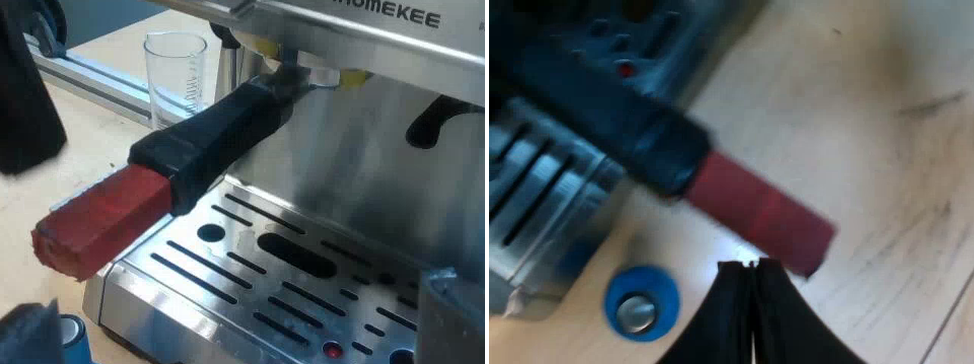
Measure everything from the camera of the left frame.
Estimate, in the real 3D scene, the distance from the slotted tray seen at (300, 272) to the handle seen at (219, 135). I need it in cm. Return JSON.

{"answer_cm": 16.5}

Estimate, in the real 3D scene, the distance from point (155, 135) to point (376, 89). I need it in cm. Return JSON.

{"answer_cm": 16.7}

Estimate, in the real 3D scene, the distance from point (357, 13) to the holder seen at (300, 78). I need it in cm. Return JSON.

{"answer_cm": 6.4}

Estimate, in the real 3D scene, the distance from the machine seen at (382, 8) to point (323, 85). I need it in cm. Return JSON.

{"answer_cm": 7.8}

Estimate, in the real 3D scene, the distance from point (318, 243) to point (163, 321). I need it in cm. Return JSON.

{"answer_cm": 11.4}

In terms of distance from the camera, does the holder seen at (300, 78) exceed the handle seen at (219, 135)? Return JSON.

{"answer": true}

